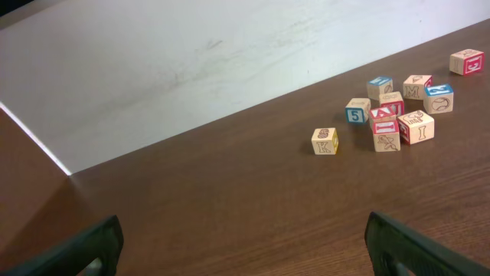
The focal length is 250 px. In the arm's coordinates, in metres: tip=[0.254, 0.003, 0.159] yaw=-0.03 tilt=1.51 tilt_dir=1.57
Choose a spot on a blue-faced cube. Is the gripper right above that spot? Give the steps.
Blue-faced cube: pixel (439, 94)
Going straight down, the gripper lands: below the picture
Offset right in the picture: about 0.240 m
Offset up in the picture: about 0.267 m
Picture right, in the arm's axes = (cos(yaw), sin(yaw)) = (cos(-0.03), sin(-0.03)) = (1.000, -0.030)
Picture up, in the arm's axes = (-sin(yaw), cos(yaw)) = (0.030, 1.000)
Move = offset right * picture right + offset up * picture up = 0.240 * (1.000, -0.030) + 0.267 * (0.030, 1.000) = (0.248, 0.260) m
Target = tip + move = (0.254, 0.003) + (0.248, 0.260) = (0.502, 0.263) m
Length of the move = sqrt(0.248^2 + 0.260^2) = 0.359 m
Lined up (within 0.02 m)? 0.359 >= 0.02, so no
